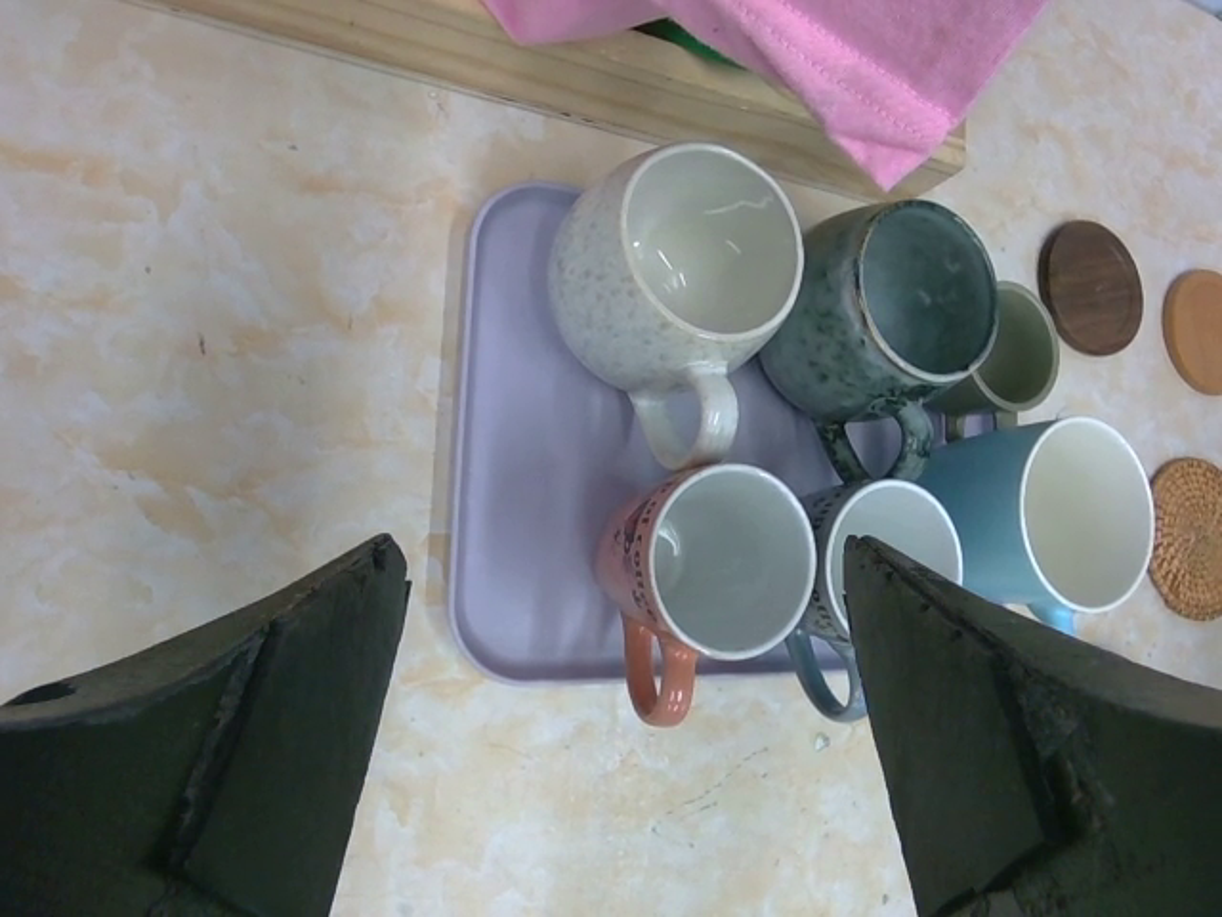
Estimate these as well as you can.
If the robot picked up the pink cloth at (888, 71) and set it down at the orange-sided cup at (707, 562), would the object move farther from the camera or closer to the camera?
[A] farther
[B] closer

[A] farther

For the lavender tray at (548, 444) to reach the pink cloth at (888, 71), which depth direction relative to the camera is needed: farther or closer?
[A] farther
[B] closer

[B] closer

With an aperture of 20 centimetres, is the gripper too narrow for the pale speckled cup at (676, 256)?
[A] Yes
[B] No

[B] No

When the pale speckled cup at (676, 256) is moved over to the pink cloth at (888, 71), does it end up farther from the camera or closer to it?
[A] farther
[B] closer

[B] closer

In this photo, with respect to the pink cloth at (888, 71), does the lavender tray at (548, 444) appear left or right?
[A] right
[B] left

[B] left

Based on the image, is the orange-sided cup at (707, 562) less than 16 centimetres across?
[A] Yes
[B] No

[A] Yes

